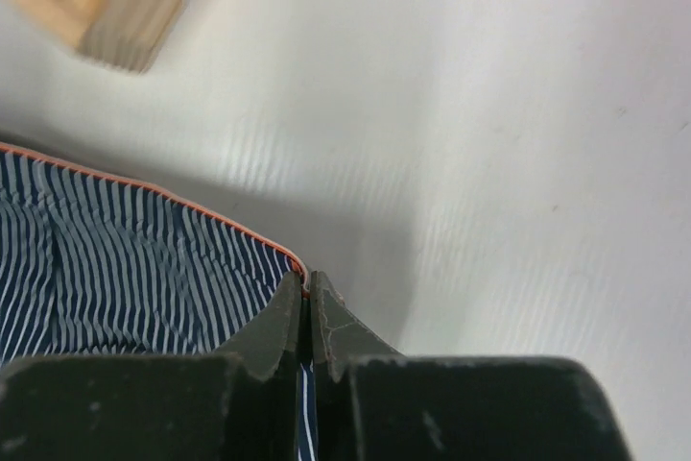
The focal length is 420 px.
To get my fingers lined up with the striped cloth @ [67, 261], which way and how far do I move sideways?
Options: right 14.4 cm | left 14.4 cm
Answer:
left 14.4 cm
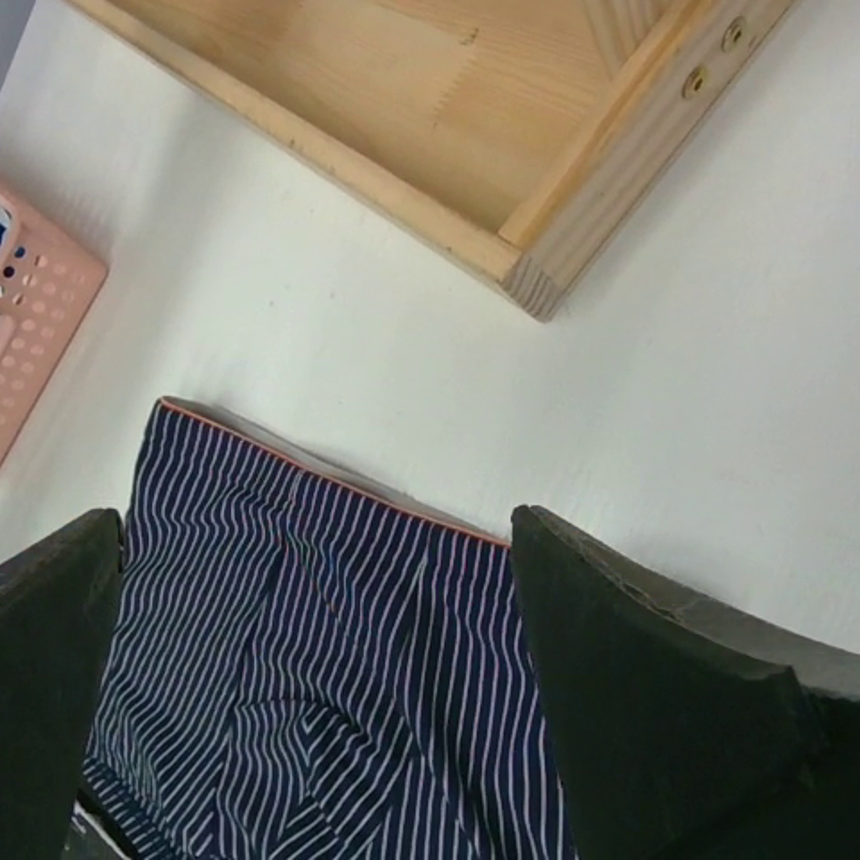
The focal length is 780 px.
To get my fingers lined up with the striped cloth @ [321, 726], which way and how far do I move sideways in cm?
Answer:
Right 0.2 cm.
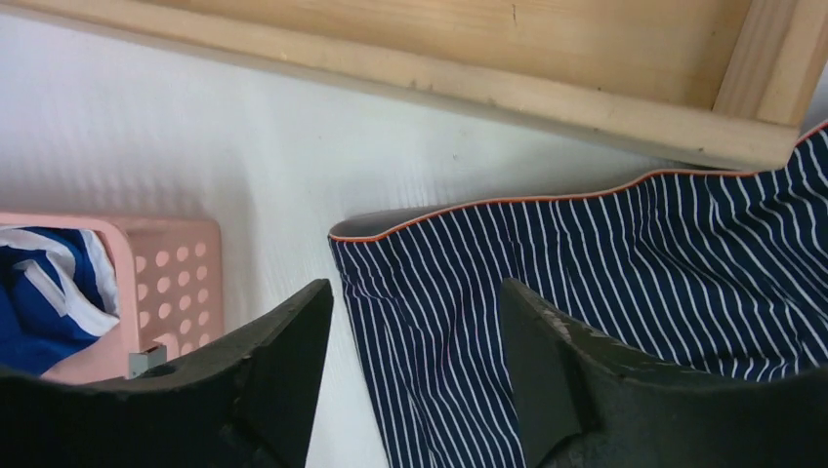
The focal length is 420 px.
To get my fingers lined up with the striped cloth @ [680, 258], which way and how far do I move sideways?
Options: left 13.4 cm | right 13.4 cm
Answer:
right 13.4 cm
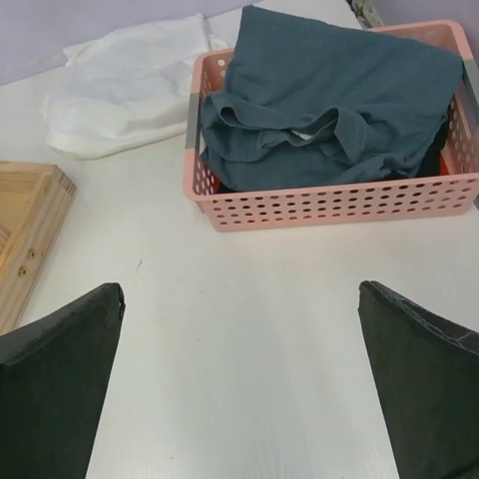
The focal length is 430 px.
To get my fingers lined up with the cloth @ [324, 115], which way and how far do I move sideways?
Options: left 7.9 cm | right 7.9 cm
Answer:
right 7.9 cm
